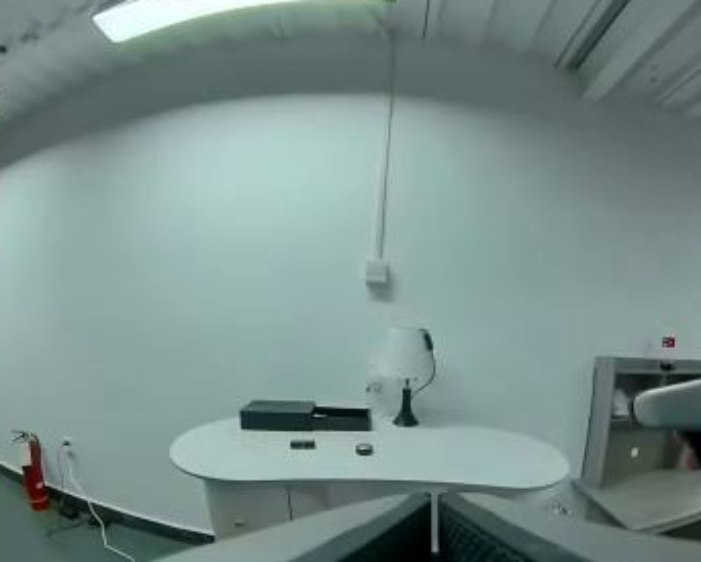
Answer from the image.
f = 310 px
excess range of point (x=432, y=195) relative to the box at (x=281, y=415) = 27.8 cm
